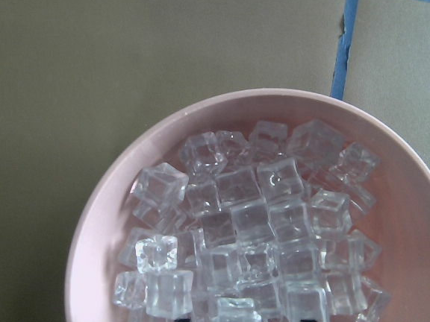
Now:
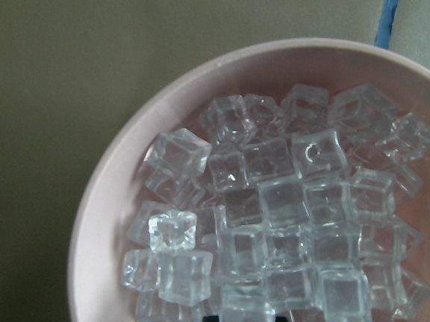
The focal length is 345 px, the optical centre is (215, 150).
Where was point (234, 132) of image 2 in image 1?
[207, 165]
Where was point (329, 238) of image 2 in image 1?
[294, 253]
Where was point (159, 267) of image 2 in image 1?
[146, 286]
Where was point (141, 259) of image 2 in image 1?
[130, 279]
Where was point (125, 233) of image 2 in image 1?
[116, 257]
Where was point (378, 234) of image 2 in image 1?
[338, 248]
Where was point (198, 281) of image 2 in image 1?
[180, 297]
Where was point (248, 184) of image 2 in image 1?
[220, 209]
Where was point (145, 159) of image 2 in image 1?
[132, 191]
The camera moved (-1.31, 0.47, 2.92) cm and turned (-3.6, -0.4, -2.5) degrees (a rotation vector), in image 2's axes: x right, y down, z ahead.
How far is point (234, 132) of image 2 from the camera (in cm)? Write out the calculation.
In image 1: (207, 165)
Lens distortion: small
Without the rotation = (207, 165) rotated by (3.6, 0.4, 2.5) degrees = (209, 143)
Disparity in x = 209 − 234 = -25 px
Pixels from centre = 209 − 215 = -6 px
Depth = (focal length × move right − pixels from centre × move ahead) / disparity = (345 × (-1.31) − (-6) × 2.92) / (-25) = (-451.95 − (-17.52)) / (-25) = -434.43 / (-25) = 17.4 cm
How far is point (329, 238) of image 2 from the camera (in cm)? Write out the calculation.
In image 1: (294, 253)
Lens distortion: small
Without the rotation = (294, 253) rotated by (3.6, 0.4, 2.5) degrees = (291, 233)
Disparity in x = 291 − 329 = -38 px
Pixels from centre = 291 − 215 = 76 px
Depth = (focal length × move right − pixels from centre × move ahead) / disparity = (345 × (-1.31) − 76 × 2.92) / (-38) = (-451.95 − 221.92) / (-38) = -673.87 / (-38) = 17.7 cm
